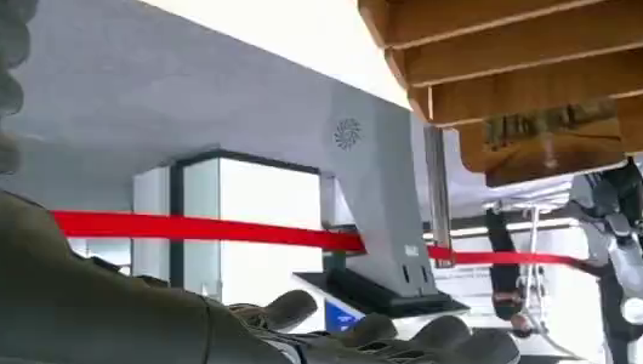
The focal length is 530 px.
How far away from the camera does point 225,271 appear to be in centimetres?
341.2

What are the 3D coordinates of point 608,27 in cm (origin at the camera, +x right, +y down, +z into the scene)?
(10.8, -5.9, 18.9)

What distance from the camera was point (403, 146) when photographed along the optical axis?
1.57 meters

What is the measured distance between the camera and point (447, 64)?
218mm

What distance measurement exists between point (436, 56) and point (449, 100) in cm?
3.3

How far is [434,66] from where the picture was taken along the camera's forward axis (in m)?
0.22

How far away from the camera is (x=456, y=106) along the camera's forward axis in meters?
0.24

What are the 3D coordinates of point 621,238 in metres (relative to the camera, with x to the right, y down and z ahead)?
(1.007, 0.189, 1.659)

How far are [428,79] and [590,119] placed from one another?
6.9 cm

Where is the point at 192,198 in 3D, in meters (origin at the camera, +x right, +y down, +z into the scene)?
(-0.879, 0.115, 3.736)

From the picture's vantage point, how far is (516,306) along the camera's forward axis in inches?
255.40

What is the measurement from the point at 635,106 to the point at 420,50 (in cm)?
10.4

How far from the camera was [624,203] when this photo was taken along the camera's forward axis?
1798 millimetres

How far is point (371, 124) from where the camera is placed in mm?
1489

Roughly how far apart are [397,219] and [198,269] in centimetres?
245.2

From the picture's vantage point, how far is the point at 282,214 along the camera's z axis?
3946mm
